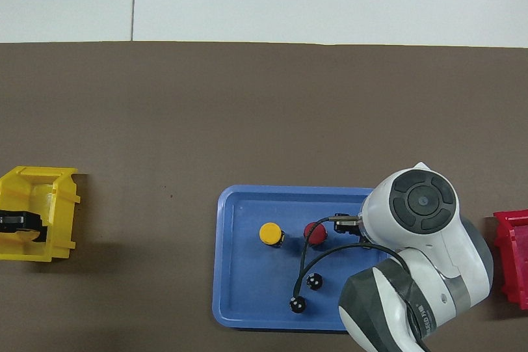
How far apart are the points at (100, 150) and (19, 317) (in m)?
0.35
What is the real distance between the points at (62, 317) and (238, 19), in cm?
67.8
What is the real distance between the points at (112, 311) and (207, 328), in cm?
18.1
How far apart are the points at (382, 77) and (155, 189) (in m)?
0.50
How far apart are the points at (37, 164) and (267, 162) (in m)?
0.45
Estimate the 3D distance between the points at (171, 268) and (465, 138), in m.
0.63
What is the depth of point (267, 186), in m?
0.86
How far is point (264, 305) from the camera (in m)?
0.84
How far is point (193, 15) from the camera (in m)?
0.91
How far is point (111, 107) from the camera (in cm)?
88.3
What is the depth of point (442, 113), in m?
0.89
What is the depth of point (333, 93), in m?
0.89
